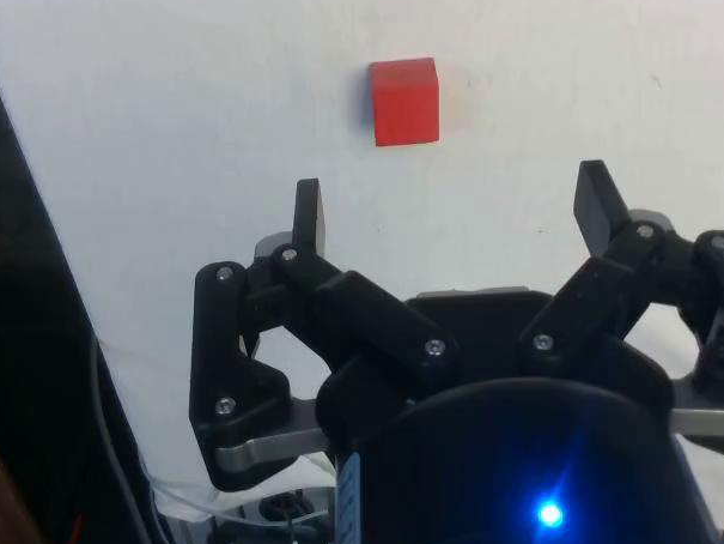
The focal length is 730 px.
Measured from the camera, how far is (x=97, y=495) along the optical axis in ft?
3.825

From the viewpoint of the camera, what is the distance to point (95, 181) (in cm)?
65.0

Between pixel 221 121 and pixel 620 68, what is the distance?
32.5cm

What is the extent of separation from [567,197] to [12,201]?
3.982 feet

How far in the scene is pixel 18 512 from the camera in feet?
3.310

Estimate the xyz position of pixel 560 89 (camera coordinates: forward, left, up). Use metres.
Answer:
(0.595, -0.161, 0.148)

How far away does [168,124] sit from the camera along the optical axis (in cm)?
61.6

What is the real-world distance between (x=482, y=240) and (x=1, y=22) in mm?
439

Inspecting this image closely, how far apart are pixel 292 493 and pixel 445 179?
46.8 centimetres

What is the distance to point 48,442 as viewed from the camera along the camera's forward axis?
120.0 centimetres

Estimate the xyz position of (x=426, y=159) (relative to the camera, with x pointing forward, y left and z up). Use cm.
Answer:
(63.5, -5.6, 9.7)

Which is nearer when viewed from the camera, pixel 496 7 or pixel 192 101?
pixel 496 7

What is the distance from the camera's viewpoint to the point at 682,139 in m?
0.621

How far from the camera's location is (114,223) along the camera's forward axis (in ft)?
2.221

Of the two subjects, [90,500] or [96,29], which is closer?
[96,29]

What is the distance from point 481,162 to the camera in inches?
25.01

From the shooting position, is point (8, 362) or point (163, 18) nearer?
point (163, 18)
